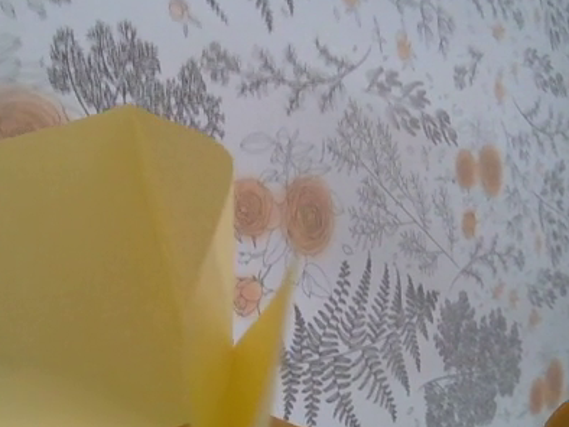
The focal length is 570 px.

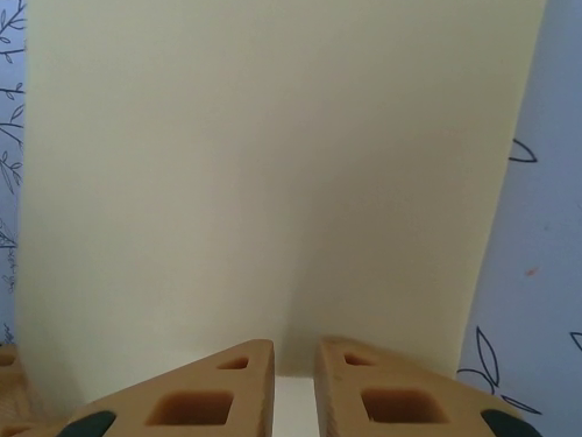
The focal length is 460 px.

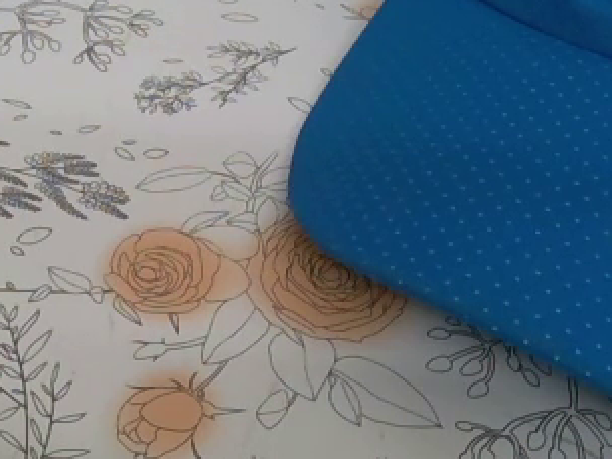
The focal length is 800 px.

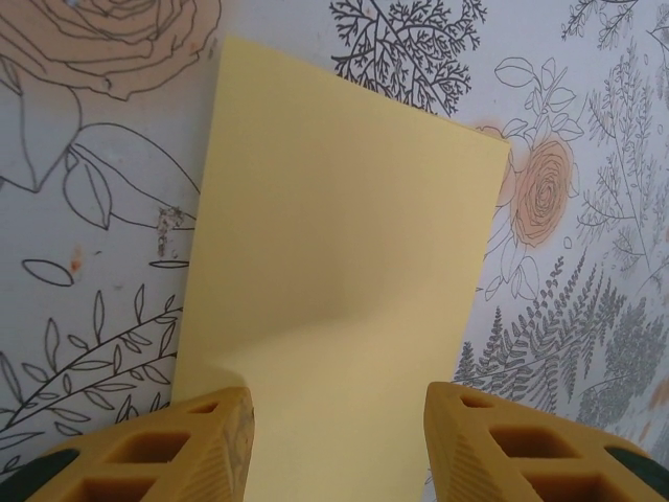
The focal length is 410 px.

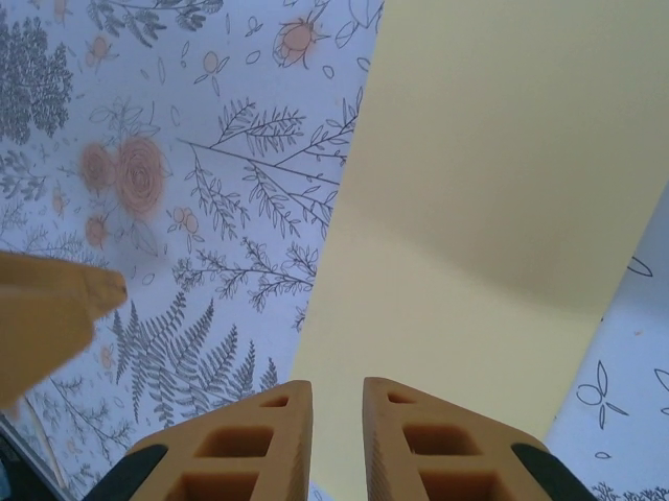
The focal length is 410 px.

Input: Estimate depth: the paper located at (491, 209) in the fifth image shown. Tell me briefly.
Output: Estimated at 13.6 cm.
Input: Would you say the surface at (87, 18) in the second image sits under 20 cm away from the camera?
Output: Yes.
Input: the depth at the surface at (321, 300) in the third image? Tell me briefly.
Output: Around 19.5 cm.
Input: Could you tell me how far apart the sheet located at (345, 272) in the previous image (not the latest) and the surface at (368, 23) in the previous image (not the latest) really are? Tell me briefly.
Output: Roughly 5.6 cm.
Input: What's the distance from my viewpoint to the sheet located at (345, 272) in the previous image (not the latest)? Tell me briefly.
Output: 10.1 cm or so.
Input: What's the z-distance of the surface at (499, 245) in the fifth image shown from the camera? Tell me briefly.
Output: I'd say 13.6 cm.
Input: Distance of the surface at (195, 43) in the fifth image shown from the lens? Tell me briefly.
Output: About 19.4 cm from the camera.
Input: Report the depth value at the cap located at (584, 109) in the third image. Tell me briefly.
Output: Approximately 19.5 cm.
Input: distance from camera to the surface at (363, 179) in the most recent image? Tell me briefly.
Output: Its depth is about 15.8 cm.
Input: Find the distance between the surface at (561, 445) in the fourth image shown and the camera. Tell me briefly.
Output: The surface at (561, 445) in the fourth image shown sits about 6.5 cm away.
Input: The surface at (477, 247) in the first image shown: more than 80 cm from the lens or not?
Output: No.
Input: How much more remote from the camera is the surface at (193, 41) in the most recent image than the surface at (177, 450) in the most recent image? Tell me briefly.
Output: 13.1 cm behind.
